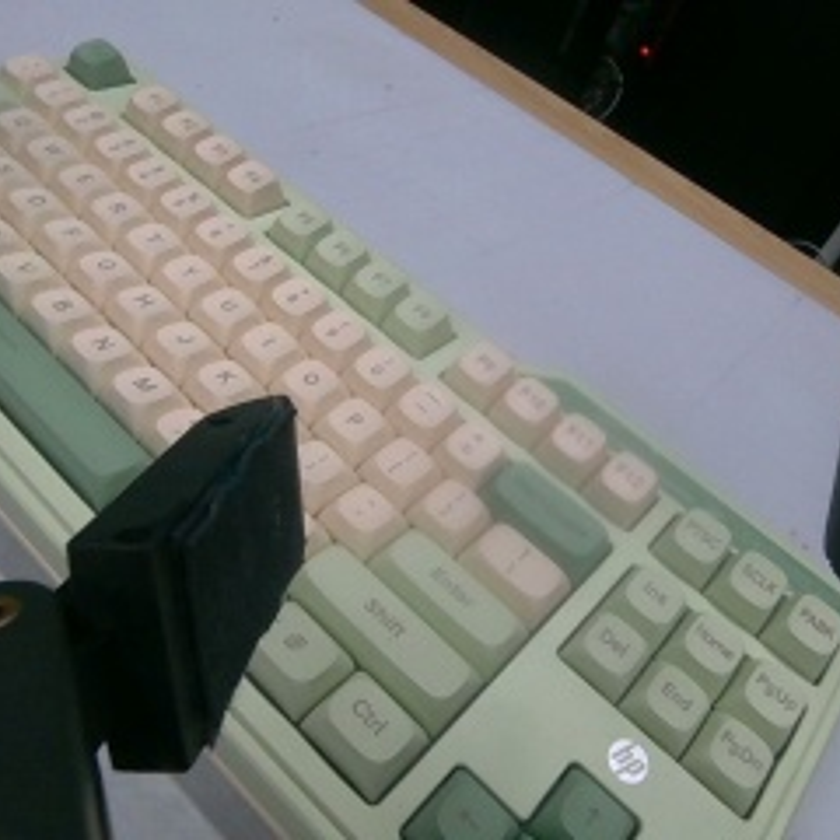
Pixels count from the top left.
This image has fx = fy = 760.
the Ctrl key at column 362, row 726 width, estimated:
2 centimetres
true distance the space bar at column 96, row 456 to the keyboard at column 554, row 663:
12 centimetres
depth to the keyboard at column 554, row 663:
19 centimetres
